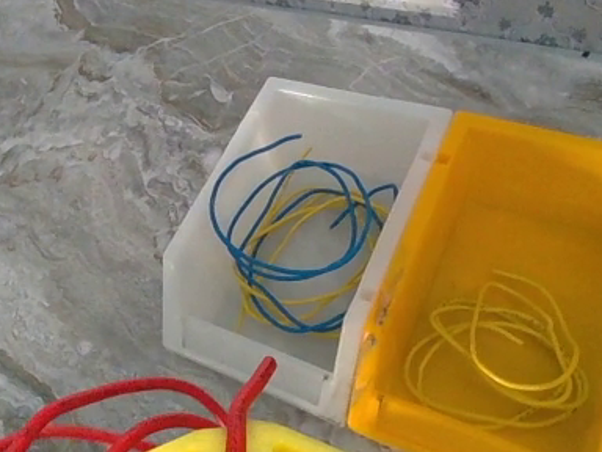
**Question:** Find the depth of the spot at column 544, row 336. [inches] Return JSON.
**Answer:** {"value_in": 13.9}

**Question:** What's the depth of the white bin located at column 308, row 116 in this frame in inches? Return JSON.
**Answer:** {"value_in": 15.5}

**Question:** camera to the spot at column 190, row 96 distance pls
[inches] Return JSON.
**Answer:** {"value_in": 20.5}

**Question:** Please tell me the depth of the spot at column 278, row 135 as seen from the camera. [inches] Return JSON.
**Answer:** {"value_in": 15.7}

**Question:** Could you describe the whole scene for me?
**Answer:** Two open plastic bins sit side by side on a grey, stone-patterned surface, with loosely coiled wires inside them. Thick red cords and part of something yellow show at the bottom edge of the view.

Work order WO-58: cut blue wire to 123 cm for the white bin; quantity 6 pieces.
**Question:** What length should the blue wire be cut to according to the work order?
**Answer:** The work order says the blue wire should be cut to 123 cm.

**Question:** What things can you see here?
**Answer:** There are two open bins, one white and one orange-yellow, along with blue, yellow and red cords or wires and part of a yellow object, all on or above a grey surface.

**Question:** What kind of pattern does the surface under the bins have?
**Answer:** Grey marble-like veining

